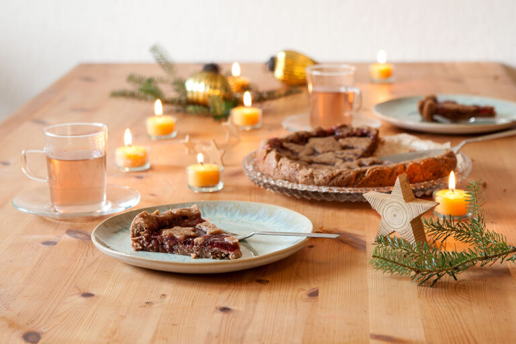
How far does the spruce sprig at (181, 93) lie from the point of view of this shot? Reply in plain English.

Somewhere near 164.1 cm.

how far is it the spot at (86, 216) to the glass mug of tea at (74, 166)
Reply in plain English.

The distance is about 5.9 cm.

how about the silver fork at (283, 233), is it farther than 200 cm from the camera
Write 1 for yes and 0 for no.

0

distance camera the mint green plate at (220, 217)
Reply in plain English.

I'd estimate 106.6 cm.

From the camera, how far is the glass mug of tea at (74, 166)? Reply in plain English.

110.6 cm from the camera.

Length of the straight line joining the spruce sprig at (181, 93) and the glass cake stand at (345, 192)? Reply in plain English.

Roughly 60.5 cm in a straight line.

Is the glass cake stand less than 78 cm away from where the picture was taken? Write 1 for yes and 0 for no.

0

